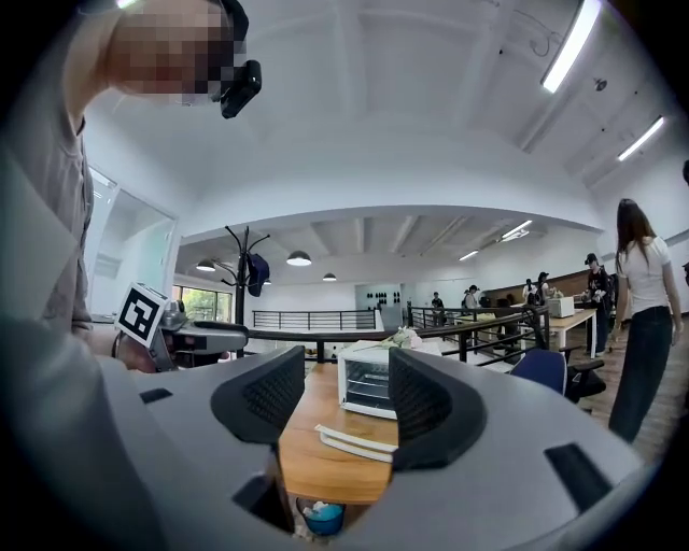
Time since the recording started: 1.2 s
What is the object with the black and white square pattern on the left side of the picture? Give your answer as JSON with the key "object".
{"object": "a square marker with a black and white pattern, like a fiducial tag"}

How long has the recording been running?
It has been running for 1.2 seconds.

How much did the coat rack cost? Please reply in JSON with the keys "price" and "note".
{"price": null, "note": "The photo doesn't show what the coat rack cost."}

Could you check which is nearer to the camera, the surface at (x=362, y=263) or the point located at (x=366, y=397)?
point located at (x=366, y=397)

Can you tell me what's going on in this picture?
A wide fisheye view past two dark gripper jaws shows a wooden table with a white appliance on it, in a large bright room with black railings and several people standing around.

